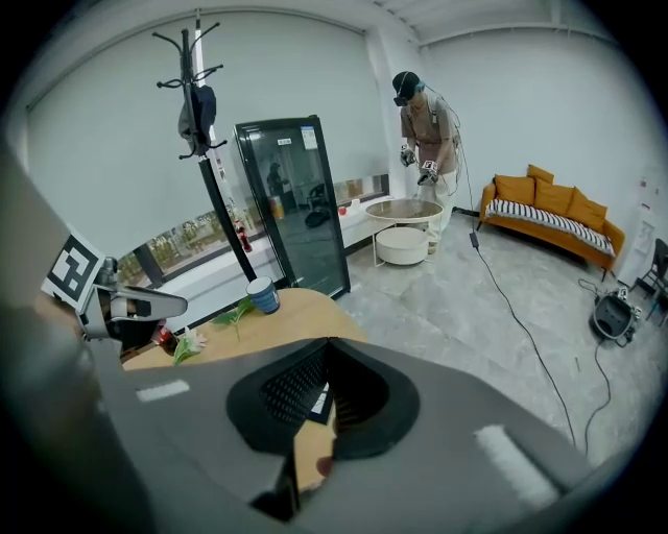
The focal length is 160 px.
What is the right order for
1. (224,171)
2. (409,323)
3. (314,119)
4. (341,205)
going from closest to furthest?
(314,119)
(409,323)
(224,171)
(341,205)

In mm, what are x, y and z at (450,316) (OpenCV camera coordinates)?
(647, 304, 708)

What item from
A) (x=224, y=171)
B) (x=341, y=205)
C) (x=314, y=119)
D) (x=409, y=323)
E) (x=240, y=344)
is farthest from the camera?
(x=341, y=205)

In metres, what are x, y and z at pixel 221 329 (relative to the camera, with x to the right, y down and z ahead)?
(-0.315, 0.200, 0.385)

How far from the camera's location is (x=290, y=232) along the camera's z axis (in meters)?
0.683

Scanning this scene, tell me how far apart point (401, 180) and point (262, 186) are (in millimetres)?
1530

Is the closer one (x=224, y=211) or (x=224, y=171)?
(x=224, y=211)

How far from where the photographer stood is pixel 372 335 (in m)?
0.734

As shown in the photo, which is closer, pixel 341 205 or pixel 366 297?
pixel 366 297

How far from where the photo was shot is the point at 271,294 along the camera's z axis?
1.285ft

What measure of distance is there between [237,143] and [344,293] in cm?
97.9

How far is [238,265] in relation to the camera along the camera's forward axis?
3.108 ft

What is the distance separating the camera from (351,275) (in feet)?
3.889

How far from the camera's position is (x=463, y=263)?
1024 mm

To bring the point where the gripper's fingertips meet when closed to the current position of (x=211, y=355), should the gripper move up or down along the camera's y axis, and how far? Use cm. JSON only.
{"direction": "down", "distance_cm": 19.0}

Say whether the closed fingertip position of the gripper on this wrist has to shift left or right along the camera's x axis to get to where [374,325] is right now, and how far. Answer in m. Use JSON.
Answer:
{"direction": "right", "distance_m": 0.237}

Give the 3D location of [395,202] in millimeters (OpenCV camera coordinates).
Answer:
(546, -487, 1240)

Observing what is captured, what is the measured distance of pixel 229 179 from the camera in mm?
890

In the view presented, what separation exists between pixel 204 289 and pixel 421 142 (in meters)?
1.914

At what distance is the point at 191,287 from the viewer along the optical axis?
802mm

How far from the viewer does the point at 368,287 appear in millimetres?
1039

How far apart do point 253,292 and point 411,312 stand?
2.627 ft

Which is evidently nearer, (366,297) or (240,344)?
(240,344)

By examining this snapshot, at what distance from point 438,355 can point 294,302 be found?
0.671 metres

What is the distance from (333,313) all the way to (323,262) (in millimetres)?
471

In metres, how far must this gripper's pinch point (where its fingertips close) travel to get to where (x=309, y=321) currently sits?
0.290

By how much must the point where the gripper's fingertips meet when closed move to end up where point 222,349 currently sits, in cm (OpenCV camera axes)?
(-26.6, 17.5, 21.8)
